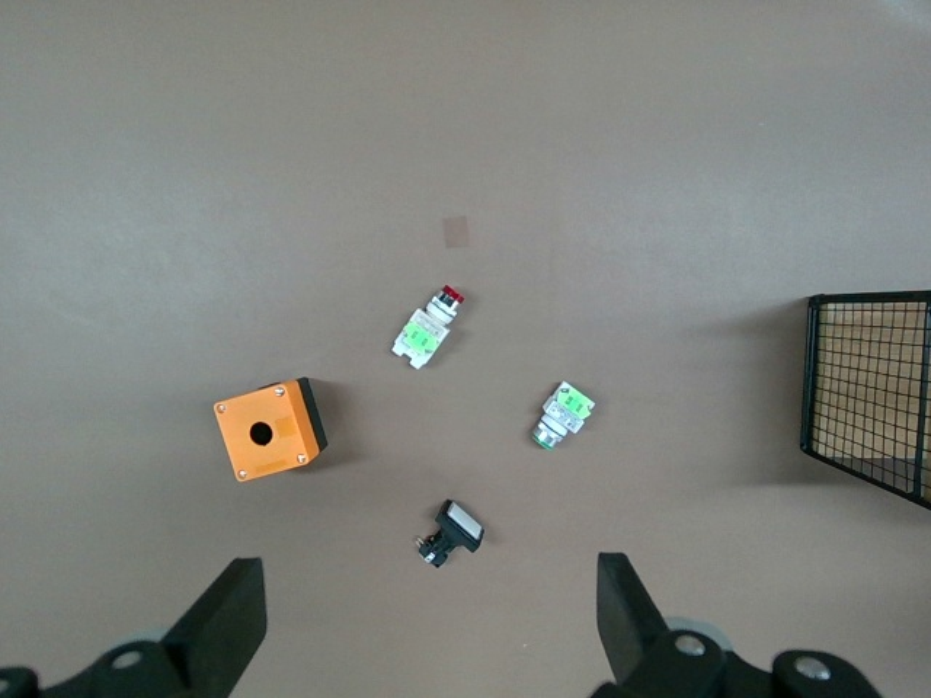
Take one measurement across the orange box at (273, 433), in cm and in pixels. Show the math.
Actual span ≈ 7.7 cm
Opposite edges: (259, 388), (285, 470)
Span in pixels = √((285 − 259)² + (470 − 388)²) = 86 px
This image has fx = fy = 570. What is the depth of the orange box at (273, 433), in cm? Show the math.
Distance = focal length × actual span ÷ span in pixels = 570 × 7.7 ÷ 86 = 51.0 cm
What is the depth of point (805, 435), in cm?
55.3
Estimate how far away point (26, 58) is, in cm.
54.9
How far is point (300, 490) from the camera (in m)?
0.581
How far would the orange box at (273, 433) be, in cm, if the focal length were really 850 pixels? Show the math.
Distance = focal length × actual span ÷ span in pixels = 850 × 7.7 ÷ 86 = 76.1 cm
